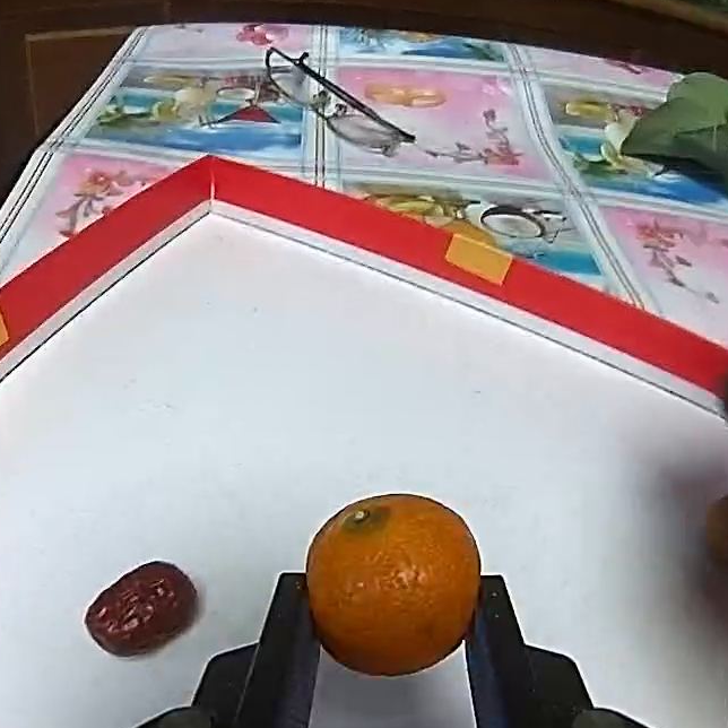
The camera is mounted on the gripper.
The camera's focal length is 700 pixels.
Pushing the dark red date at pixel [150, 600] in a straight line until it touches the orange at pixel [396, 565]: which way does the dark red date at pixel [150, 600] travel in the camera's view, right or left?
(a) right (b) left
(a)

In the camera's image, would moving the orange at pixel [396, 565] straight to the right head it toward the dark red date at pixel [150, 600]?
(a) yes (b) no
(b)

